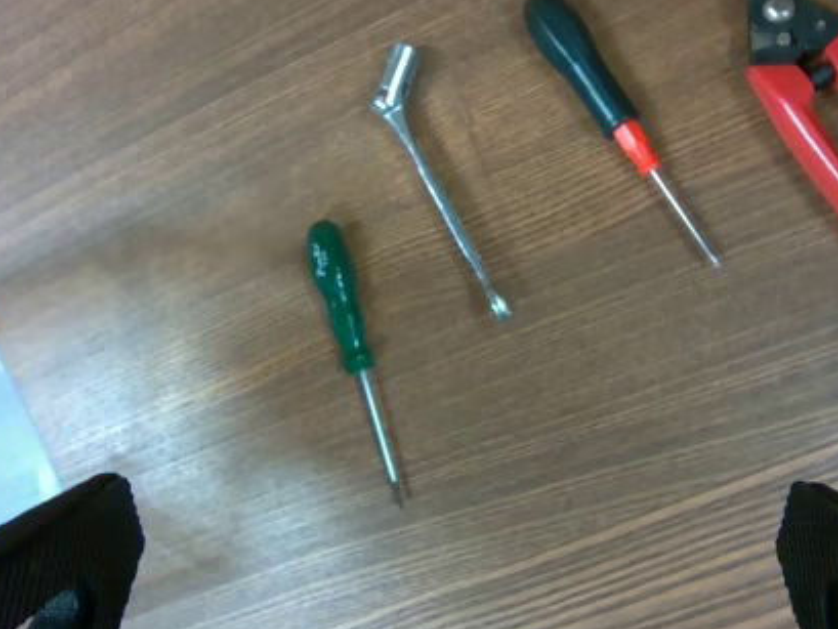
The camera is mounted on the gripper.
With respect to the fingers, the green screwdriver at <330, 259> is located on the left.
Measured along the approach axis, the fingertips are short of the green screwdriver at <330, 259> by 20.8 centimetres.
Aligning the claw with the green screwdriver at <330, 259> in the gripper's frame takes 6.0 centimetres left and 5.2 centimetres down.
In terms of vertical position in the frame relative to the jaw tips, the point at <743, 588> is further down.
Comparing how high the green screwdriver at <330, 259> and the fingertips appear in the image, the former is higher.
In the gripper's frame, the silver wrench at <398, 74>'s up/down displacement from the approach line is 2.4 centimetres up.
